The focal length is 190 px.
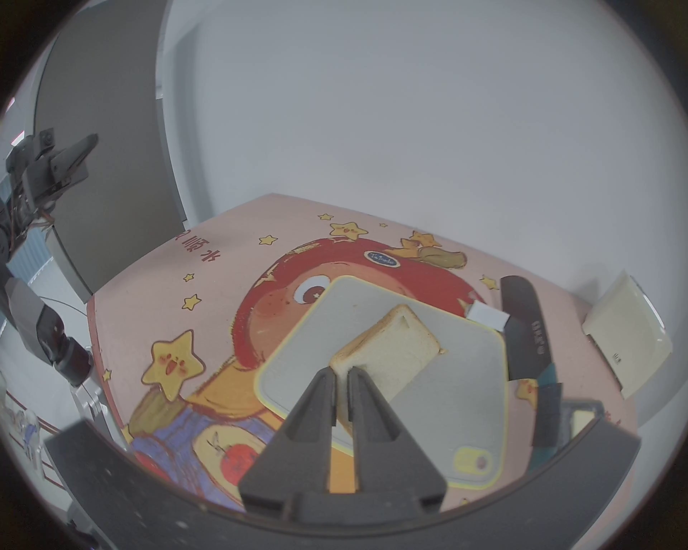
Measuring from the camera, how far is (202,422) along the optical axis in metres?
0.12

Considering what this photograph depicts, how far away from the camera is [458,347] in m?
0.20

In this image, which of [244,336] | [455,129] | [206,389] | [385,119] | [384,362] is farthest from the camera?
[385,119]

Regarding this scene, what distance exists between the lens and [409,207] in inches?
16.52

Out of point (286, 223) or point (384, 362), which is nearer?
point (384, 362)

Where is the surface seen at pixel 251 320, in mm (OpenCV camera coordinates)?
(-111, 56, 210)

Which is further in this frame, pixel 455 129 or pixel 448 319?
pixel 455 129

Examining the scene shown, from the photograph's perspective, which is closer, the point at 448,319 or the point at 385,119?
the point at 448,319

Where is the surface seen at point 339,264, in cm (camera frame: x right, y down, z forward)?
(-0.6, -1.8, 30.6)

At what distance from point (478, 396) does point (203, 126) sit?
3.614 ft

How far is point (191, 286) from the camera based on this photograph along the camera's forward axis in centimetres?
23.9

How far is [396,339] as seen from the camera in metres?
0.10

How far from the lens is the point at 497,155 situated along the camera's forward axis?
10.40 inches

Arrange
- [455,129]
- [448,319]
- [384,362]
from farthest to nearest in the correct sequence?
1. [455,129]
2. [448,319]
3. [384,362]

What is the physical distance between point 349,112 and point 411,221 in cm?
30.2

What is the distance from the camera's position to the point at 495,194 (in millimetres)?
308

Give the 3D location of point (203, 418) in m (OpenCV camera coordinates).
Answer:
(-0.129, 0.133, 0.119)

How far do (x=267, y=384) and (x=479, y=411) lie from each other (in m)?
0.21

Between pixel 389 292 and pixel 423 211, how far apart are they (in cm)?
26.2

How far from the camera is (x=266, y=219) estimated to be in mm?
422

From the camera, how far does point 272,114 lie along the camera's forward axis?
0.41m

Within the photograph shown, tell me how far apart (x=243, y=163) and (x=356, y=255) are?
0.58m

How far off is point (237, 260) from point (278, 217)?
180mm
